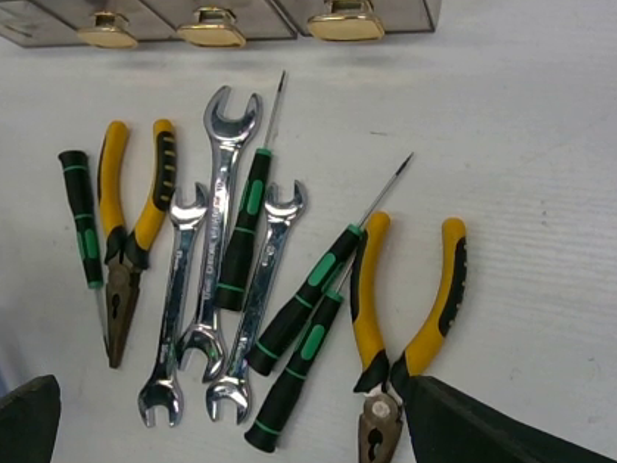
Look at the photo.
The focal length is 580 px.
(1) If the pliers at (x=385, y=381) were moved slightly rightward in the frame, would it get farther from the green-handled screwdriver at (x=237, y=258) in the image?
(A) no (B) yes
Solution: (B)
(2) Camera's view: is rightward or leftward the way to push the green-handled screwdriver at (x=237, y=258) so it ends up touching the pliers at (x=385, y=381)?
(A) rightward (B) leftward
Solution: (A)
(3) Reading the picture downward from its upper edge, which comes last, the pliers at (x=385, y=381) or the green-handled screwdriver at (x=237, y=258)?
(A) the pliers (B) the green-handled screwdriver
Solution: (A)
